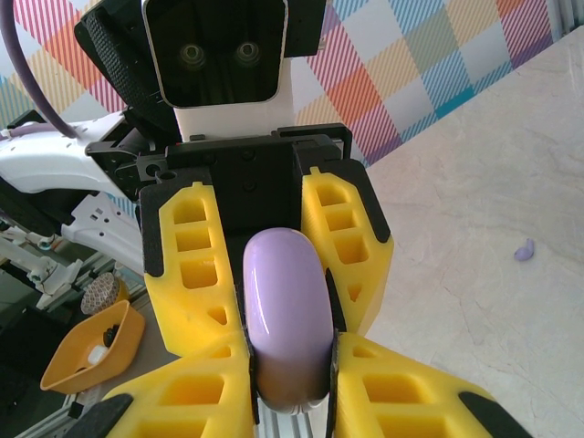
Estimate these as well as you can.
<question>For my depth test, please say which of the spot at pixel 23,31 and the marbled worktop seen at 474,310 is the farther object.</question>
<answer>The spot at pixel 23,31</answer>
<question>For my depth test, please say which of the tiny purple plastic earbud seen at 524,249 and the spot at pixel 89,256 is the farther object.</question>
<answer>The spot at pixel 89,256</answer>
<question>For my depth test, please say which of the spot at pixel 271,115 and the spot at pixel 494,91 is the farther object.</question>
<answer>The spot at pixel 494,91</answer>
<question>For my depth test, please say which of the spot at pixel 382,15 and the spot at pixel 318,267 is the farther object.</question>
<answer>The spot at pixel 382,15</answer>
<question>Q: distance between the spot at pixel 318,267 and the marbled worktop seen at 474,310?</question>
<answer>40.1cm</answer>
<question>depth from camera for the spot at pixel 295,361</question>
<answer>7.6cm</answer>
